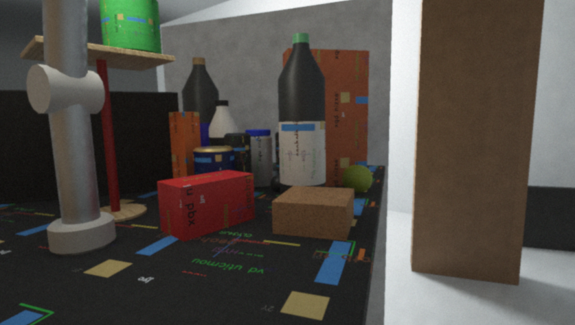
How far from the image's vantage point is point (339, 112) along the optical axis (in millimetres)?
701

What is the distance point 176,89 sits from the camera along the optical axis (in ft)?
4.450

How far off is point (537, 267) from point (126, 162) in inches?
91.60

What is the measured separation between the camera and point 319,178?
553mm

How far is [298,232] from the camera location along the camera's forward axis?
0.411 meters

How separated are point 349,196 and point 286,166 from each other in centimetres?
15.4

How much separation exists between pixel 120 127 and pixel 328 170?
1.510 feet

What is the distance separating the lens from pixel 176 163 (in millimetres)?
592

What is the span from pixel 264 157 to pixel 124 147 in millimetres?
299

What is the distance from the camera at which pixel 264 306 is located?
25.8 cm

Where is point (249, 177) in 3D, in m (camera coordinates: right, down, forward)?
(-0.060, 0.024, 0.476)

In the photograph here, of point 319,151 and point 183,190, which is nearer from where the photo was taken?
point 183,190

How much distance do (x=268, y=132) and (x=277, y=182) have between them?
0.416 feet

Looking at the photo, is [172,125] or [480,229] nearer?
[172,125]

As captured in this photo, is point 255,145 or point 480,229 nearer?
point 255,145

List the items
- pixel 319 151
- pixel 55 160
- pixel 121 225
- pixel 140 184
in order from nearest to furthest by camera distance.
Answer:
pixel 55 160
pixel 121 225
pixel 319 151
pixel 140 184

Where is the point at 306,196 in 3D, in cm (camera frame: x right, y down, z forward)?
(2.7, 4.9, 44.0)

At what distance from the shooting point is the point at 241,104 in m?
1.263

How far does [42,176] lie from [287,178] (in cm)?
50.1

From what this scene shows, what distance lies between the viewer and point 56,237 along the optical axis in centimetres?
35.9

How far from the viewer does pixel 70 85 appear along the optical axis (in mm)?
349

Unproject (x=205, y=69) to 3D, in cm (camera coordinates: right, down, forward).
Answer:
(-19.9, -22.5, 73.1)

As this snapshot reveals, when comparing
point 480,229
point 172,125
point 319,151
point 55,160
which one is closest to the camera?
point 55,160
